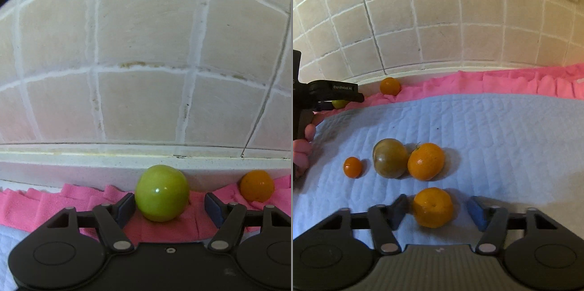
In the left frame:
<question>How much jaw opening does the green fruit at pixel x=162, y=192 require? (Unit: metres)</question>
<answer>0.045 metres</answer>
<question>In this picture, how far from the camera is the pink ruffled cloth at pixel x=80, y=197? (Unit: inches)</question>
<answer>5.4 inches</answer>
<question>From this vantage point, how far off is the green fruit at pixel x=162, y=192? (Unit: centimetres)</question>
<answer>12.4 centimetres</answer>
